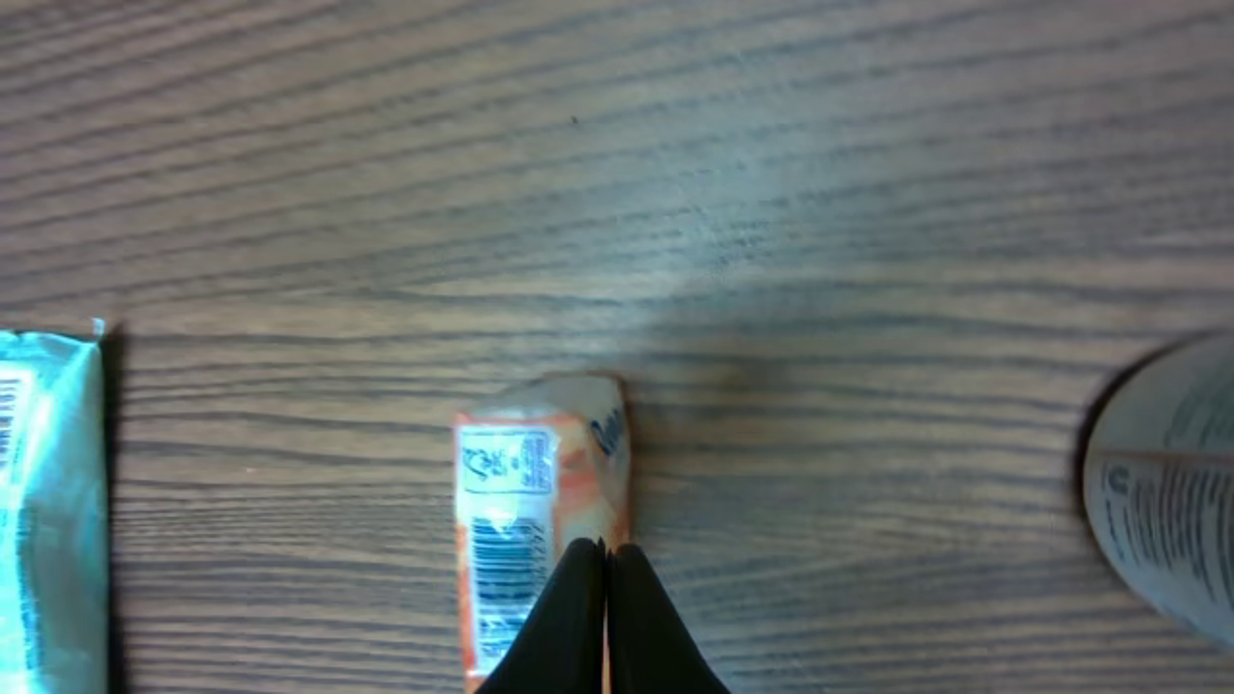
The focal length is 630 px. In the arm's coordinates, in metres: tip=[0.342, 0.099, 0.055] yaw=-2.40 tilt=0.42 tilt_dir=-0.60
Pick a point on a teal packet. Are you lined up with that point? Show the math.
Teal packet: pixel (53, 473)
Going straight down, the gripper lands at: (637, 478)
Offset right in the image: about -0.149 m
Offset up in the image: about 0.000 m
Image right, in the arm's axes = (cos(yaw), sin(yaw)) = (cos(-2.40), sin(-2.40)) = (-0.737, -0.675)
Image up, in the arm's axes = (-sin(yaw), cos(yaw)) = (0.675, -0.737)
Move = offset right * image right + offset up * image up = -0.149 * (-0.737, -0.675) + 0.000 * (0.675, -0.737) = (0.110, 0.101) m
Goal = tip + move = (0.342, 0.099) + (0.110, 0.101) = (0.452, 0.200) m
Distance to move = sqrt(0.110^2 + 0.101^2) = 0.149 m
Lined up (within 0.02 m)? 0.149 >= 0.02, so no
